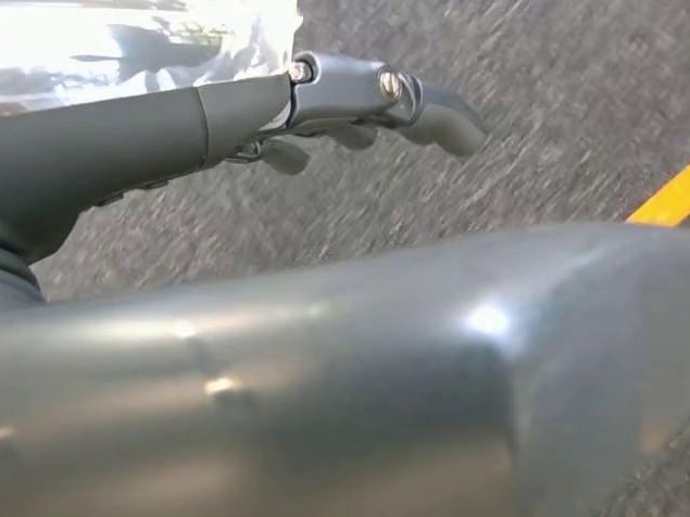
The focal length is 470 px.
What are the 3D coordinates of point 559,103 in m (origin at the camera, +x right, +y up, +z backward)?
(0.276, 0.200, -0.599)

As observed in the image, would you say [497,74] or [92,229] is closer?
[497,74]

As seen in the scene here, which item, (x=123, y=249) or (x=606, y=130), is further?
(x=123, y=249)

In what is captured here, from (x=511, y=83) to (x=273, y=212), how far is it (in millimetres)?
390

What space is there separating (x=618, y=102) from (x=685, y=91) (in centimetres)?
7.0

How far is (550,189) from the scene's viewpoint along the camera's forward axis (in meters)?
0.595

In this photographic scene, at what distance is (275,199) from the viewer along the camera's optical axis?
0.742 metres

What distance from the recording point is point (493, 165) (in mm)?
624

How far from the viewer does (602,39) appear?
0.587 m

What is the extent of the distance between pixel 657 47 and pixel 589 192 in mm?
193

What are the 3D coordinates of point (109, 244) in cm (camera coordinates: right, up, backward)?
(-43.3, 2.5, -86.1)

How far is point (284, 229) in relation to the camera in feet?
2.401

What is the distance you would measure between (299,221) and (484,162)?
283 mm

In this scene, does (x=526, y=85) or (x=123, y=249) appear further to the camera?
(x=123, y=249)

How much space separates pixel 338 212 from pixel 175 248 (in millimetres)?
305

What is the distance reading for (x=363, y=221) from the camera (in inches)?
26.94

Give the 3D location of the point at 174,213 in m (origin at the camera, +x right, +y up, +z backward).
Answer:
(-0.295, 0.078, -0.813)

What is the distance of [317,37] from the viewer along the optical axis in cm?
74.0

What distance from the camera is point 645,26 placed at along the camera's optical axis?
1.868ft

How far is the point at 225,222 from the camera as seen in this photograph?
773 mm

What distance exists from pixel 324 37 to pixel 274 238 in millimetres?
325
